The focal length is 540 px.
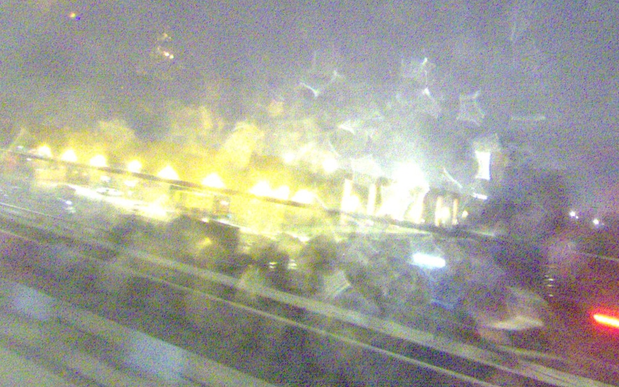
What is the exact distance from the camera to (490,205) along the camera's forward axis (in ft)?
12.4

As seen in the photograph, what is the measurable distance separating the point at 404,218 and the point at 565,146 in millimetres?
2119

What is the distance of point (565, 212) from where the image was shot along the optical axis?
360cm

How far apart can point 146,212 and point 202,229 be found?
103 cm

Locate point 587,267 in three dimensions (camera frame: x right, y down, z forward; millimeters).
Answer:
(1869, 478, 3567)

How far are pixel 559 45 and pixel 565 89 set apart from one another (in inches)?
13.6

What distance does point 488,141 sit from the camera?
3929mm

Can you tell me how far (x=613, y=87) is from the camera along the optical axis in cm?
344

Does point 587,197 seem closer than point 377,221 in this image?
Yes

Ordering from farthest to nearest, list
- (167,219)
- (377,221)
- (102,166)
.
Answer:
(102,166), (167,219), (377,221)

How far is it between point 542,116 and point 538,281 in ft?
3.73

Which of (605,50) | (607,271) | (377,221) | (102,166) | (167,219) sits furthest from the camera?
(102,166)

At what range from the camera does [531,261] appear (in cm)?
364

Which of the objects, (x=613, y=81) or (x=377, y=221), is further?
(x=377, y=221)

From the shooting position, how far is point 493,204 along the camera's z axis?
3.61m

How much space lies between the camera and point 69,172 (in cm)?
832

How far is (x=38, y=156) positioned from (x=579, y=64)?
804cm

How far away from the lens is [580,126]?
3551 millimetres

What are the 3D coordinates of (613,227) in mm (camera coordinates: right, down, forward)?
(1991, 214, 3449)

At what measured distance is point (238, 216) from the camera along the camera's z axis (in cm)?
670

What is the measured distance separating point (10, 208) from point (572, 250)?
845 cm

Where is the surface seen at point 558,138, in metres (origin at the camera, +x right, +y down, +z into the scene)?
(1.72, -0.37, 3.61)
